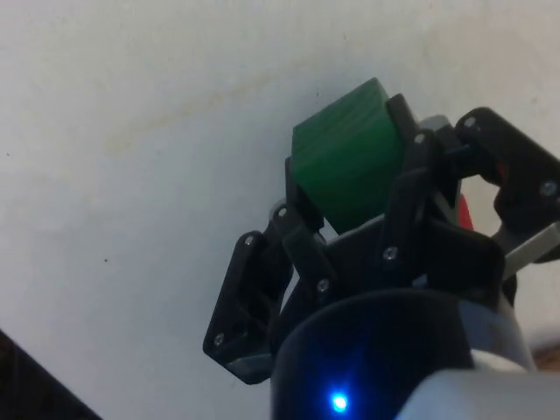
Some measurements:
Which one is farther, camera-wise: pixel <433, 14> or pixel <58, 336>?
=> Pixel <58, 336>
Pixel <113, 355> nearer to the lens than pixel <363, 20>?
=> No
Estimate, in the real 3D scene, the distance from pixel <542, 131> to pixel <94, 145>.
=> 306 mm
